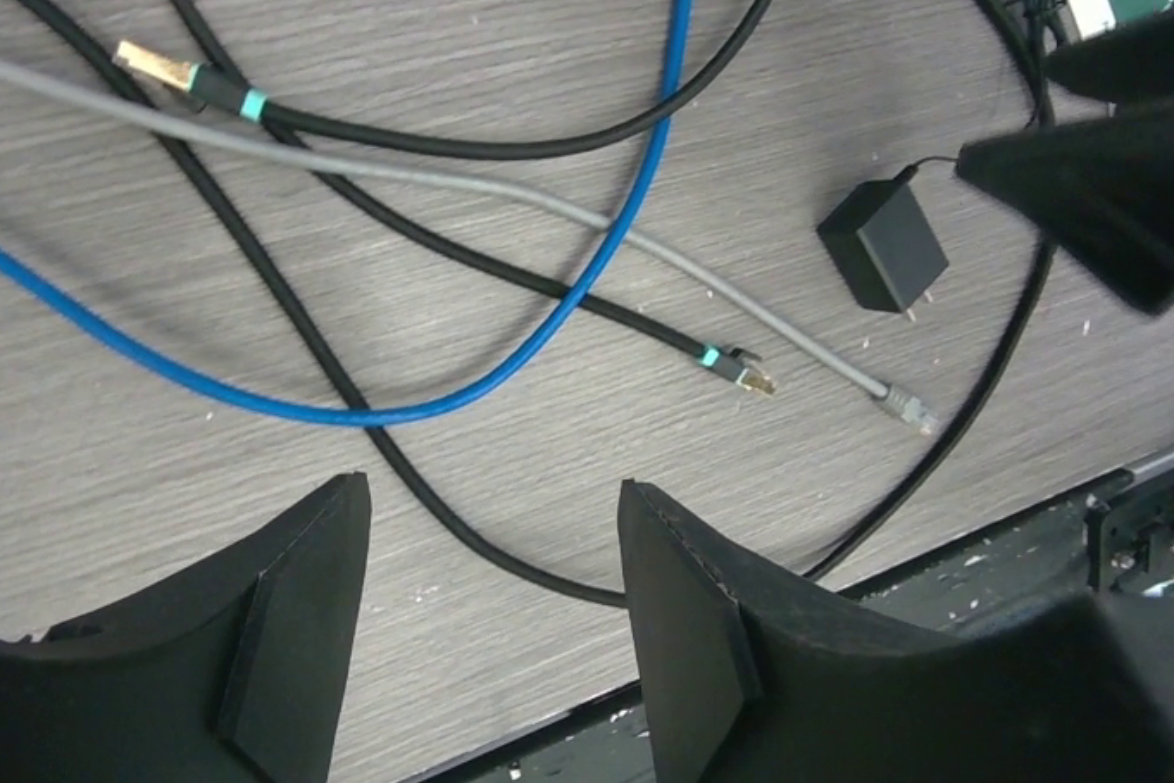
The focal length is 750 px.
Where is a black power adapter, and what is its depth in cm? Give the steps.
Position in the image: (888, 256)
Edges: (862, 185), (907, 308)
Size in pixels = √((907 − 862)² + (308 − 185)²) = 131 px
True size ≈ 5.8 cm
Depth = focal length × true size ÷ size in pixels = 750 × 5.8 ÷ 131 = 33.2 cm
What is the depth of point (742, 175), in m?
0.318
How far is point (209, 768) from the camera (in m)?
0.069
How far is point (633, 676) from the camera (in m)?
0.355
